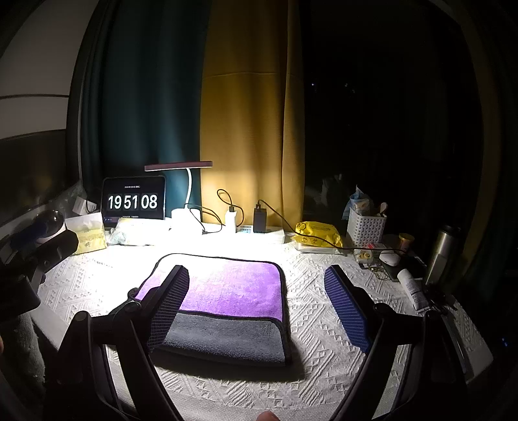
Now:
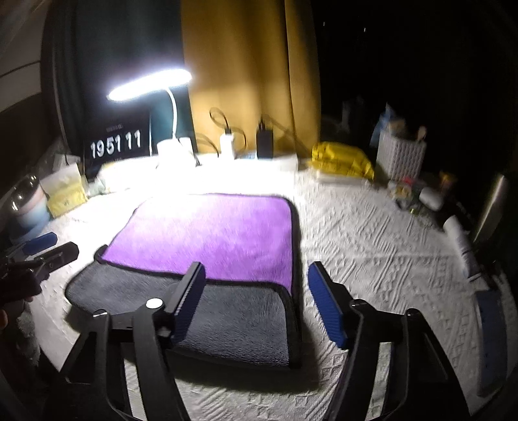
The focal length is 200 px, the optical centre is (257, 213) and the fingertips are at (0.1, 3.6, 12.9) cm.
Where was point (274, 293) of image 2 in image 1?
[272, 323]
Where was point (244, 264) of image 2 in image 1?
[250, 307]
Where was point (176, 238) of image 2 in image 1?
[198, 289]
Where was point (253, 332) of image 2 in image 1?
[261, 344]
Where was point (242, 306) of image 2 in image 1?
[251, 331]
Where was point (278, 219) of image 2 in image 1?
[271, 279]
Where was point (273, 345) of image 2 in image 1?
[274, 351]
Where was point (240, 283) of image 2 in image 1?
[249, 318]
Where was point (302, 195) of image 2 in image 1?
[287, 262]
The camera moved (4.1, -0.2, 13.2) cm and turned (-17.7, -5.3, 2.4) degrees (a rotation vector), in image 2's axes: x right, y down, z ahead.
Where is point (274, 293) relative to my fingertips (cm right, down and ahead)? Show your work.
Match in image 1: (272, 323)
Lens distortion: too large to triangulate
Estimated depth: about 19.6 cm
Right of the camera: about 1.8 cm
Down from the camera: about 8.4 cm
From the fingertips = (right, down, depth) - fingertips = (1.8, 8.4, 19.6) - (0.1, 3.6, 12.9) = (1.7, 4.8, 6.7) cm
Between the fingers? no
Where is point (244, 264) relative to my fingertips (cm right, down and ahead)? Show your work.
Match in image 1: (250, 307)
Lens distortion: small
With the camera's turn undone = (250, 307) rotated by (17.7, 5.3, -2.4) degrees = (271, 239)
Parallax in x = 271 - 244 = 27 px
Pixels from centre = 271 - 257 = 14 px
Depth = (focal length * move right - pixels from centre * move ahead) / parallax = (200 * 4.1 - 14 * 13.2) / 27 = (820 - 184.8) / 27 = 635.2 / 27 = 23.5 cm
Right of the camera: about -1.5 cm
Down from the camera: about 6.2 cm
From the fingertips = (right, down, depth) - fingertips = (-1.5, 6.2, 23.5) - (0.1, 3.6, 12.9) = (-1.6, 2.6, 10.6) cm
Between the fingers? no
